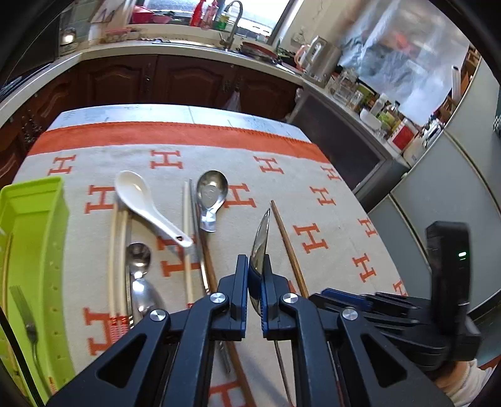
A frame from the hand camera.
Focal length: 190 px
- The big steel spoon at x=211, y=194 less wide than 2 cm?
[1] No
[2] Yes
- 1
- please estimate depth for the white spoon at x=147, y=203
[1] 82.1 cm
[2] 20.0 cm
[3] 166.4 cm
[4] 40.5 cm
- 2
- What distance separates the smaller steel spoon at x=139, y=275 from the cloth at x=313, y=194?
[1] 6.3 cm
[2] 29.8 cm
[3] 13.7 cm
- 2
